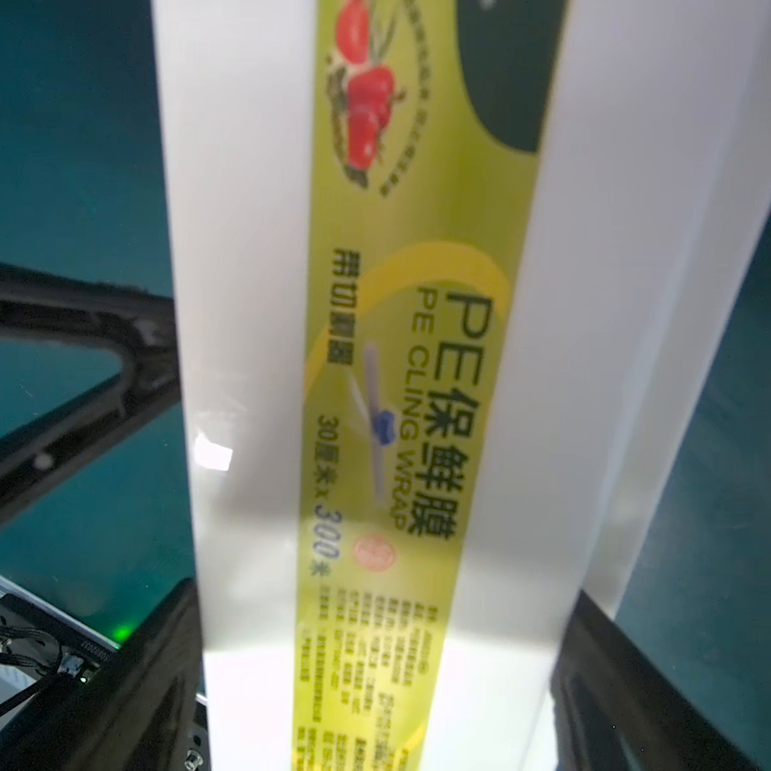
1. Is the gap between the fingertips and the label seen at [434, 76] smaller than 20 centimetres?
yes
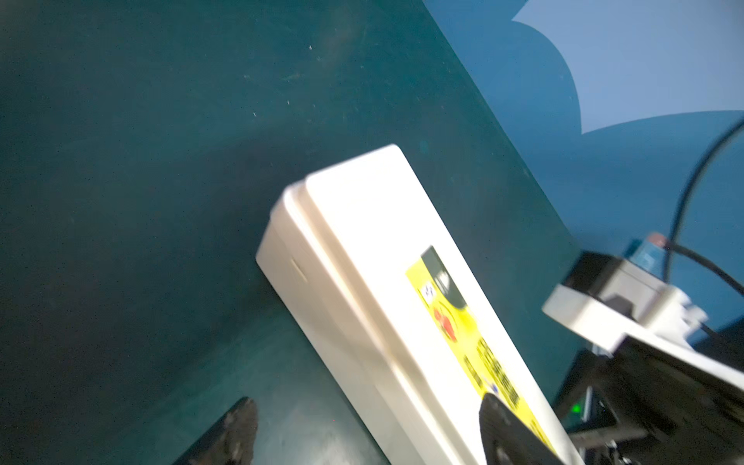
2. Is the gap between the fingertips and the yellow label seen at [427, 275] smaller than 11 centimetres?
yes
